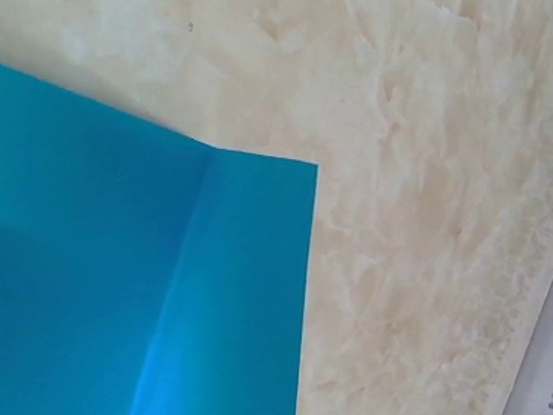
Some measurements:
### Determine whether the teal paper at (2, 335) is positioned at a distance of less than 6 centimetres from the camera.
no

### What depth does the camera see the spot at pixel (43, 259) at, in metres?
~0.140 metres

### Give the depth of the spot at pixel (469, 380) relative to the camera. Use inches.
~19.8 inches

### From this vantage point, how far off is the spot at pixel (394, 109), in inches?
~10.6 inches

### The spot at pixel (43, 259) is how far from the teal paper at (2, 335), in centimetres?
~2.0 centimetres

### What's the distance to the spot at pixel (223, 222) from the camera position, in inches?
~6.4 inches

